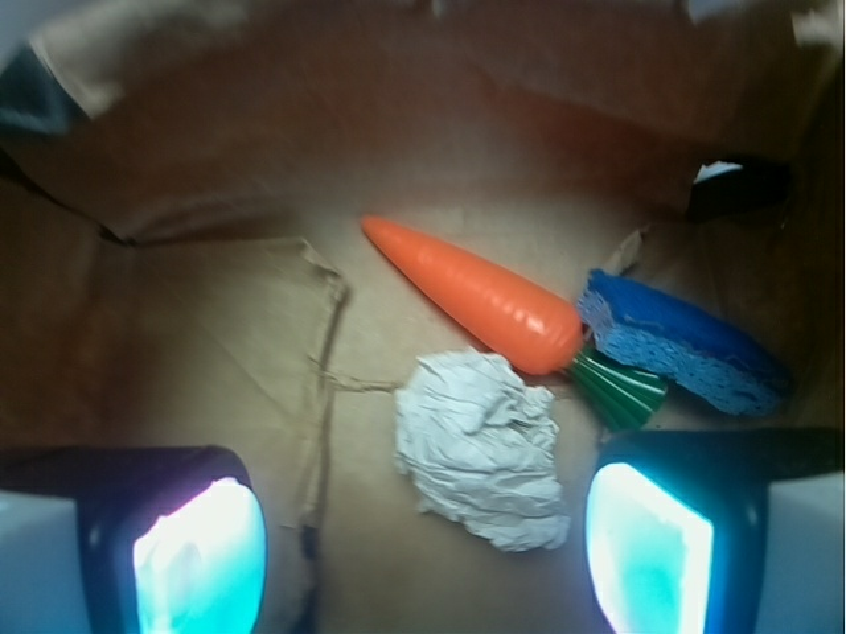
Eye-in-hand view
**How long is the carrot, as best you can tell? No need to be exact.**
End to end, the carrot spans about 3 in.

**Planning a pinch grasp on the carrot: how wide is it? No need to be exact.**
A gripper closing on the carrot needs an opening of about 1 in.

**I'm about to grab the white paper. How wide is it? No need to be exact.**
A grasp on the white paper requires a jaw opening of about 2 in.

